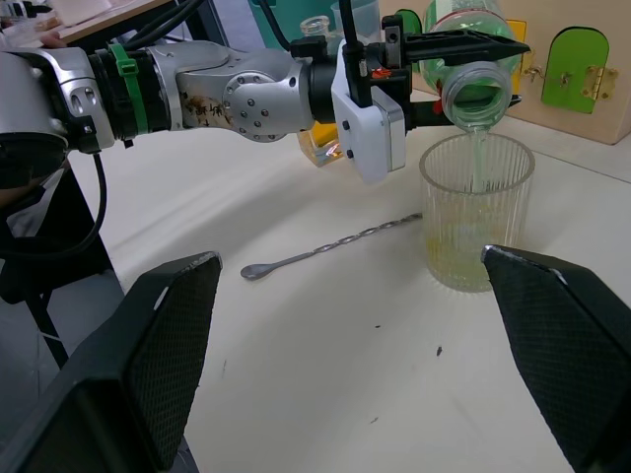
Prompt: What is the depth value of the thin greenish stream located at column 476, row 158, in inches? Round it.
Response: About 11in from the camera.

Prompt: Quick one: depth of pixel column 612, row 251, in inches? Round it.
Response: About 11in from the camera.

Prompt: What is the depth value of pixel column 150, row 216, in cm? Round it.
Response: Looks like 44cm.

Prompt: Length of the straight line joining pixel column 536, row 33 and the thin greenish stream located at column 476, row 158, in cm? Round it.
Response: Estimated: 19cm.

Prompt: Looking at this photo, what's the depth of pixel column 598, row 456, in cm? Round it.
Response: Depth: 6cm.

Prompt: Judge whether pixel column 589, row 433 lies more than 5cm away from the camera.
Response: Yep

